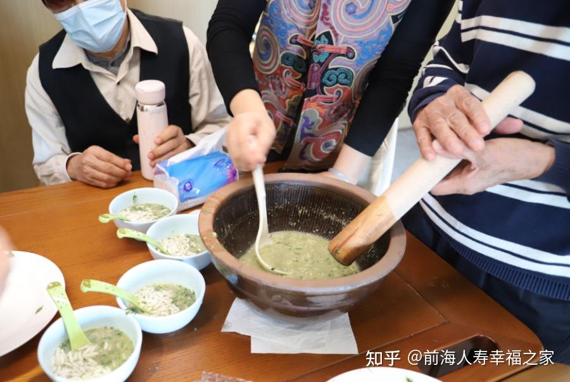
Q: Camera-to-green plastic spoon at pixel (x=68, y=316) range? Tell me briefly.
A: Approximately 0.70 m.
Q: The plastic tissue pack vs the white ceramic bowl at pixel (x=163, y=277): is the first one nearer the camera?
A: No.
Q: how far between the white ceramic bowl at pixel (x=163, y=277) and the plastic tissue pack at pixel (x=197, y=171)
Tell me briefly.
A: About 0.26 m.
